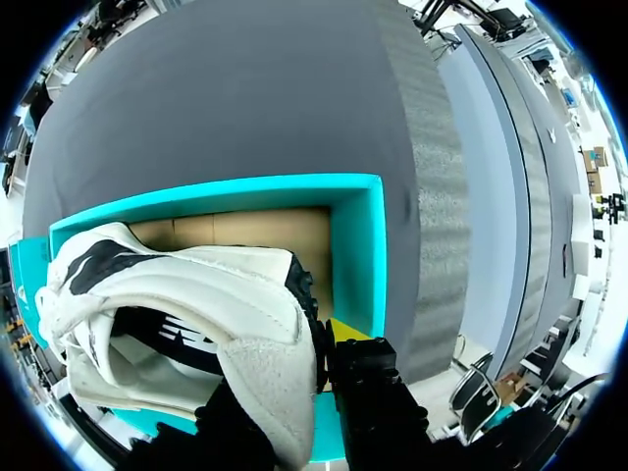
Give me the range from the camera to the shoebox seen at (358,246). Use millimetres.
151 mm
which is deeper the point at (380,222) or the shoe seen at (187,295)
the point at (380,222)
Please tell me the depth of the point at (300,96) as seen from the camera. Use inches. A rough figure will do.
9 in
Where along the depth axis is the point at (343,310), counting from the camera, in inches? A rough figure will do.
8 in
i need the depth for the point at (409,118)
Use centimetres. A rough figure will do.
26 cm
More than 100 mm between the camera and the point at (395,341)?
yes
